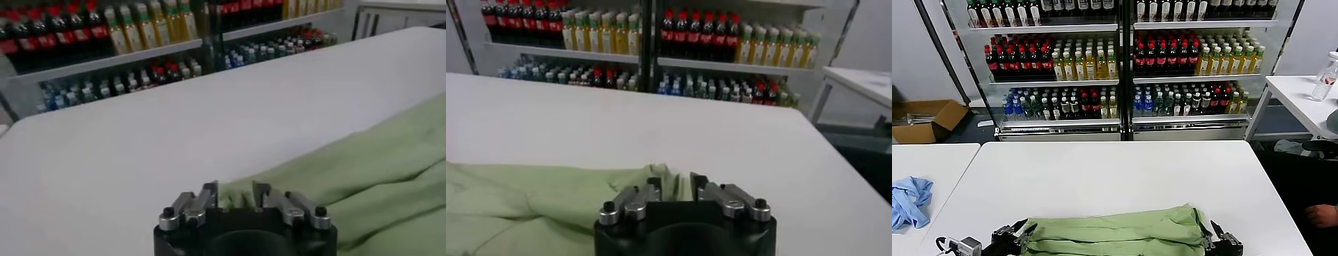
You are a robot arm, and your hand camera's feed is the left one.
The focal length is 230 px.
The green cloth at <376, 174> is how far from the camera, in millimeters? Close to 278 mm.
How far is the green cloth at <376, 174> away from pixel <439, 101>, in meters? 0.245 m or so.
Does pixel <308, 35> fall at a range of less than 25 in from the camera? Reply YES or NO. NO
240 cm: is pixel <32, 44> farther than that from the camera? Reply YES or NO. NO
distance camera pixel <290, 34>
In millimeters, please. I'd estimate 1638 mm.
